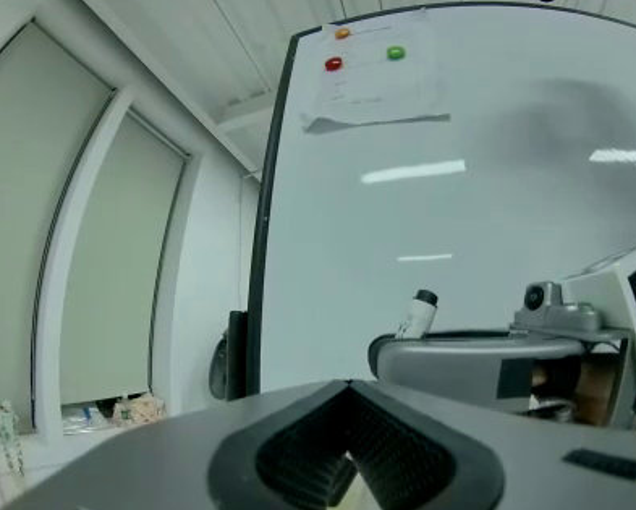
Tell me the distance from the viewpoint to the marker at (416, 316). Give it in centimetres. 12.6 centimetres
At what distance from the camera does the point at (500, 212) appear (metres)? 0.196 metres
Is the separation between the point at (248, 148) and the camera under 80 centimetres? No
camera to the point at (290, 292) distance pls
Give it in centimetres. 26.2 centimetres
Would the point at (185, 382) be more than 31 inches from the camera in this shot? Yes
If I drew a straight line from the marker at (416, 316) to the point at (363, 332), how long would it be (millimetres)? 109 millimetres
